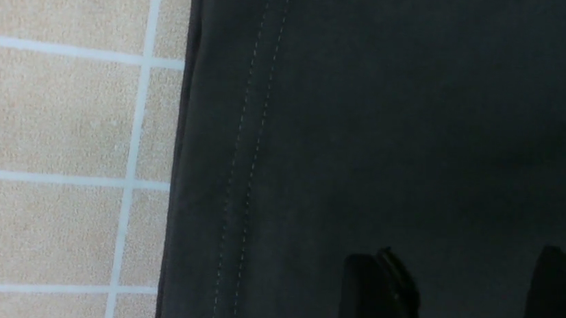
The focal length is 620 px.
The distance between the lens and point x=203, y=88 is 6.9 inches.
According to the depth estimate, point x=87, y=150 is 7.0 inches from the camera.
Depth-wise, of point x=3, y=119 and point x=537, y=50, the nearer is point x=3, y=119.
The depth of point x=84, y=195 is 7.3 inches.
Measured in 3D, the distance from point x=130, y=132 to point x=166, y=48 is 1.1 inches.
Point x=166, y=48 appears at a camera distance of 6.9 inches.
